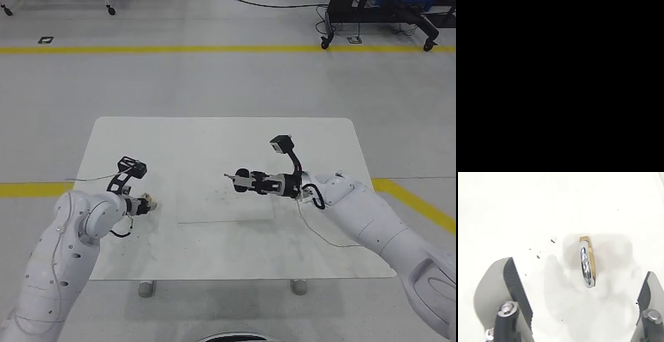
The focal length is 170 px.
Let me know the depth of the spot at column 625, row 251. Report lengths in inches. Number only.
6.7

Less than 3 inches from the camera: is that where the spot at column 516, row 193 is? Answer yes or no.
no

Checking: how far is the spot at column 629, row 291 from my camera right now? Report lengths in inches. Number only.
6.9

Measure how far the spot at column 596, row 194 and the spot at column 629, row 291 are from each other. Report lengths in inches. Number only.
4.3

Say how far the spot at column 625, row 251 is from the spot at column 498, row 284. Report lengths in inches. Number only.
5.0

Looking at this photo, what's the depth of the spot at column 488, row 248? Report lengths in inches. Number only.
8.1

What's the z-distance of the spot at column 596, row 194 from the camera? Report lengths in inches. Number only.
6.7

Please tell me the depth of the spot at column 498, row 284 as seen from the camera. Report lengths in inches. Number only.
4.1

